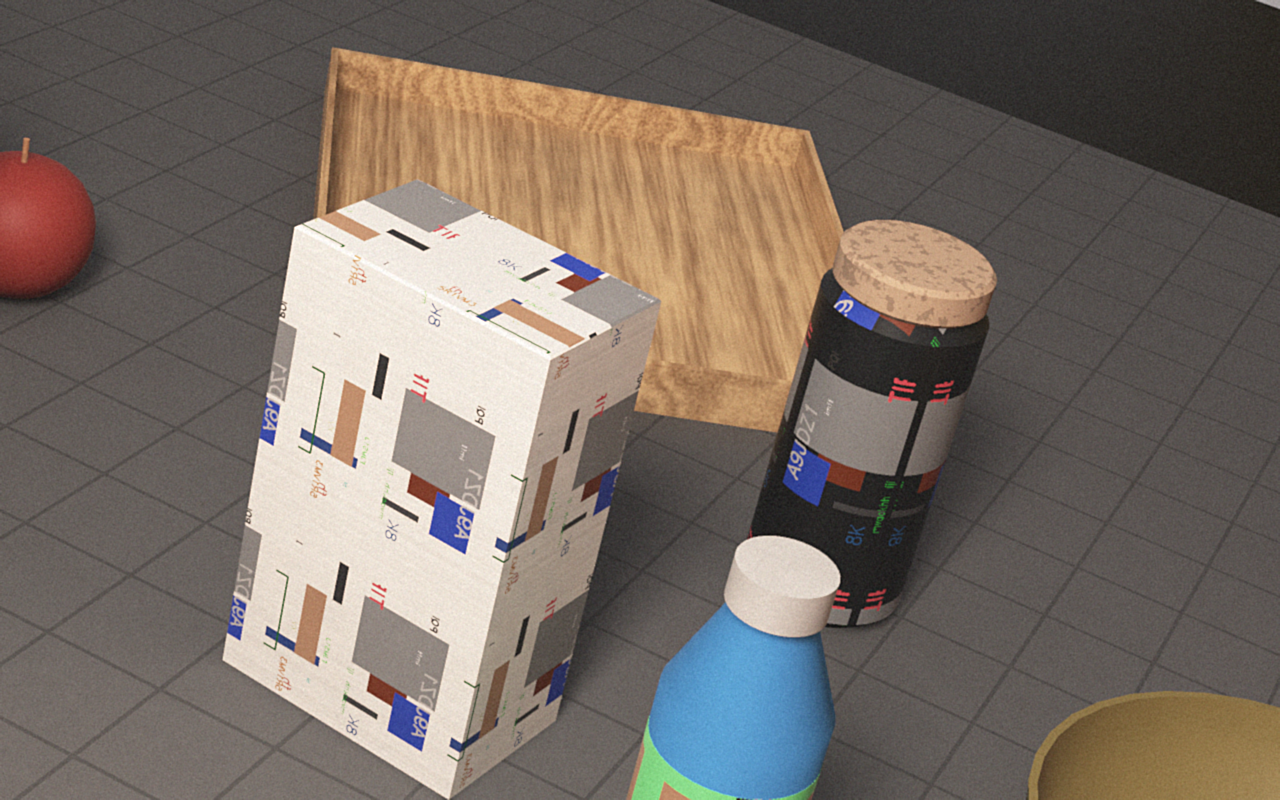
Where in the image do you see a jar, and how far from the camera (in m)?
[876,406], 0.872 m

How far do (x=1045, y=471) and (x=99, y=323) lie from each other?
0.417 m

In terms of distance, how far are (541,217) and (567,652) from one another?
0.404 m

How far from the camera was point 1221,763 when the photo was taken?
851 mm

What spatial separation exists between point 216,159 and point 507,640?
1.535ft

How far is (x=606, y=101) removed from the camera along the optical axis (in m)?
1.277

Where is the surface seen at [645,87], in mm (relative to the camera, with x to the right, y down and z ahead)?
(3, -177, 1367)

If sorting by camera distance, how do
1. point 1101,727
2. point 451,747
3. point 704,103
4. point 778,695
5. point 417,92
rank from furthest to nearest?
point 704,103, point 417,92, point 1101,727, point 451,747, point 778,695

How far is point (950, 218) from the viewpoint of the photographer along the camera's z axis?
130.0 centimetres

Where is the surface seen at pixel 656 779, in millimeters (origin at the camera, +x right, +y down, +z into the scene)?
(5, 108, 685)

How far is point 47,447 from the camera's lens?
0.915 meters

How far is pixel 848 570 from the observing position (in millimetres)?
906

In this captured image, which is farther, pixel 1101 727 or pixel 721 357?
pixel 721 357

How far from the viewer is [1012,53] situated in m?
4.475

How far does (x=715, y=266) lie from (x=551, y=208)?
87 mm

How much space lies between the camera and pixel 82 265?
100.2cm

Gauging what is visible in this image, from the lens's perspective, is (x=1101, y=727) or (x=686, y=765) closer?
(x=686, y=765)

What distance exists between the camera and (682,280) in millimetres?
1155
